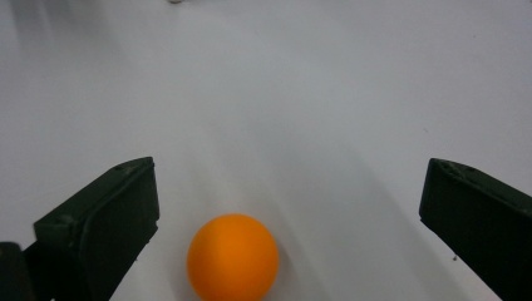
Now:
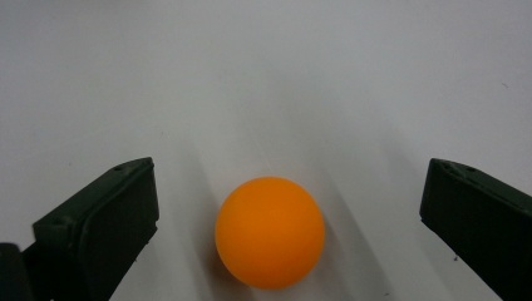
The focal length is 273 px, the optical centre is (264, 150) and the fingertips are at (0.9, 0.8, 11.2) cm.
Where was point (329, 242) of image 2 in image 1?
[283, 268]
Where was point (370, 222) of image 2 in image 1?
[322, 248]
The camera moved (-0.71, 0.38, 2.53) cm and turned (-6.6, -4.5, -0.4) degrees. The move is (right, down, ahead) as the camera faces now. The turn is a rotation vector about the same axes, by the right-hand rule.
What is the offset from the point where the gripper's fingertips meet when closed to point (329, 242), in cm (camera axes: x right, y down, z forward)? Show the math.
Match in image 1: (283, 268)
Lens distortion: small
Without the rotation = (283, 268) rotated by (6.6, 4.5, 0.4) degrees = (303, 233)
Parallax in x = 303 - 329 = -26 px
Pixels from centre = 303 - 264 = 39 px
Depth = (focal length * move right - pixels from centre * move ahead) / parallax = (273 * (-0.71) - 39 * 2.53) / (-26) = (-193.83 - 98.67) / (-26) = -292.5 / (-26) = 11.2 cm
Right of the camera = (x - centre x) * depth / focal length = (329 - 264) * 11.2 / 273 = 2.7 cm
Down from the camera = (y - centre y) * depth / focal length = (242 - 150) * 11.2 / 273 = 3.8 cm
From the fingertips = (right, down, depth) - fingertips = (2.7, 3.8, 11.2) - (0.9, 0.8, 11.2) = (1.8, 3.0, 0.0) cm
Would closing now pinch that exact spot? no
